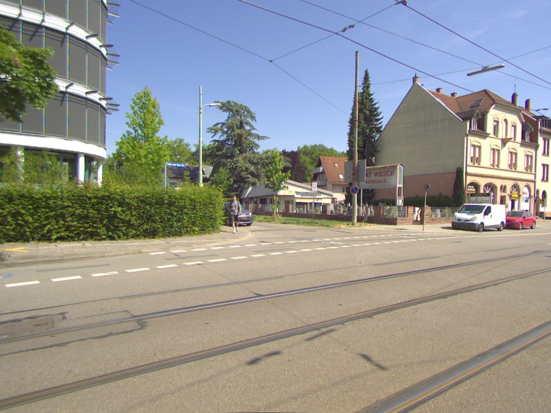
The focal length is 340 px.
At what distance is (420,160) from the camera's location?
41.3m

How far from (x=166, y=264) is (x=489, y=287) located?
6619 millimetres

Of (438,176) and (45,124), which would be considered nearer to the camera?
(45,124)

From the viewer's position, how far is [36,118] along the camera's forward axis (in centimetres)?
1739

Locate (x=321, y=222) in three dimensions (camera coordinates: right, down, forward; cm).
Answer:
(318, 106, 2403)

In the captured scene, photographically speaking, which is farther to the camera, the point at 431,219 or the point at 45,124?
the point at 431,219

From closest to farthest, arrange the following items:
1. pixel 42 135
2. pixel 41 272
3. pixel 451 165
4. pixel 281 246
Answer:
pixel 41 272 < pixel 281 246 < pixel 42 135 < pixel 451 165

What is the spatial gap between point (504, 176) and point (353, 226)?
30.9 meters

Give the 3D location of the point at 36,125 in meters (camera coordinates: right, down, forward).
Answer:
(-12.51, -4.09, 17.36)

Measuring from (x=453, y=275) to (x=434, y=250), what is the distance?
3.89 metres

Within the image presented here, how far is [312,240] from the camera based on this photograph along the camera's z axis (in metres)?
13.4

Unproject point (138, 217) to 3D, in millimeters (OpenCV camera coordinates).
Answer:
(-5218, 397, 12752)

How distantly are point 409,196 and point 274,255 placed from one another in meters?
35.8

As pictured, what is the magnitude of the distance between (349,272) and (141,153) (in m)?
20.1

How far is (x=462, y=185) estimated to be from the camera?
3727 centimetres

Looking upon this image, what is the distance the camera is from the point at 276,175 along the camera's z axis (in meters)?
31.3

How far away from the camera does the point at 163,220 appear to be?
13.4 metres

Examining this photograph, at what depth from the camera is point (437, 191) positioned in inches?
1546

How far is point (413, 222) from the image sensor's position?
27.2 m

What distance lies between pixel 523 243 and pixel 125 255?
14.8m

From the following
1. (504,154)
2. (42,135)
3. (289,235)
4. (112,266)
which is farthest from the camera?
(504,154)

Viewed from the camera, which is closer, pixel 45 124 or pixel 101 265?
pixel 101 265

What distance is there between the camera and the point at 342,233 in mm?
16465
